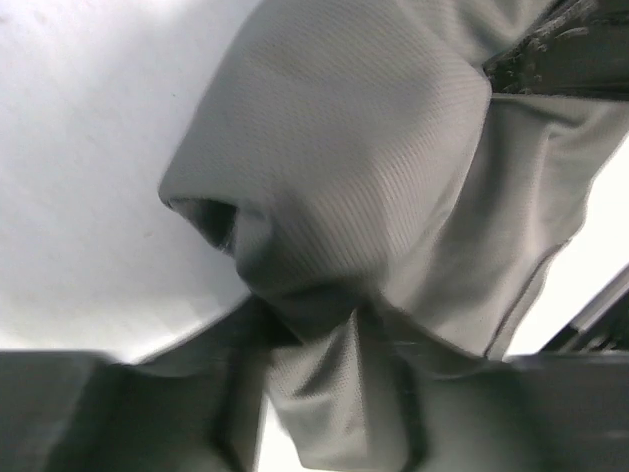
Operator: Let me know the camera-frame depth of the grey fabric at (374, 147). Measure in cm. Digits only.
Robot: 9.7
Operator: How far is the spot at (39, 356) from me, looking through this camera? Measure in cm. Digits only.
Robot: 3.5
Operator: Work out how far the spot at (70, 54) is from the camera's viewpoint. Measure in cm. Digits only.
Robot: 9.3
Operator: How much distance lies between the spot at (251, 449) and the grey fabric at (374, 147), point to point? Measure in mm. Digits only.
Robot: 97
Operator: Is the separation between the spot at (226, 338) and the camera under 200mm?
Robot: yes
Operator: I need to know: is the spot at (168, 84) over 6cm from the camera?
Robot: yes
